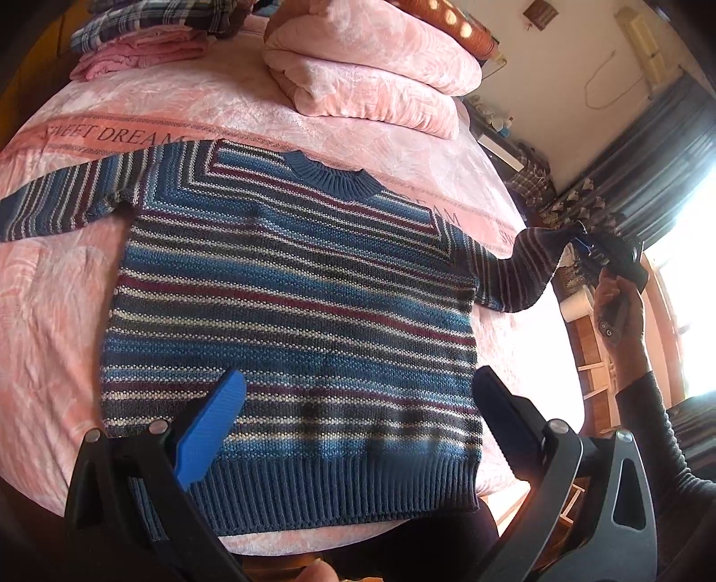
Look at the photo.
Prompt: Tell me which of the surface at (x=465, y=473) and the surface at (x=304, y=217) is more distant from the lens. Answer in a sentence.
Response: The surface at (x=304, y=217) is the farther one.

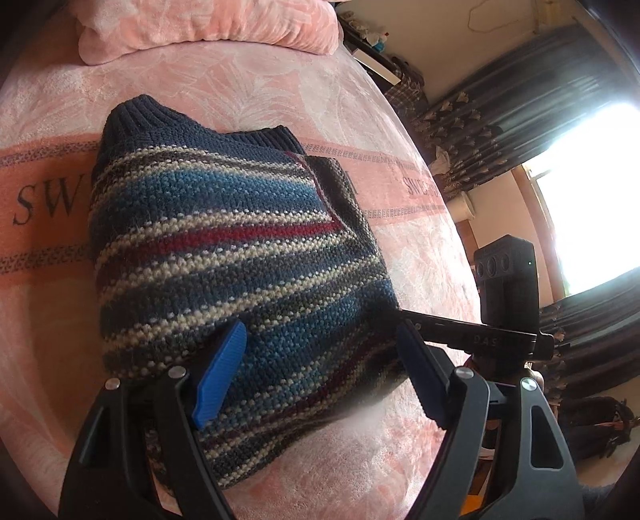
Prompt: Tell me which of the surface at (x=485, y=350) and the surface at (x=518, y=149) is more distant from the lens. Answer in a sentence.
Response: The surface at (x=518, y=149) is the farther one.

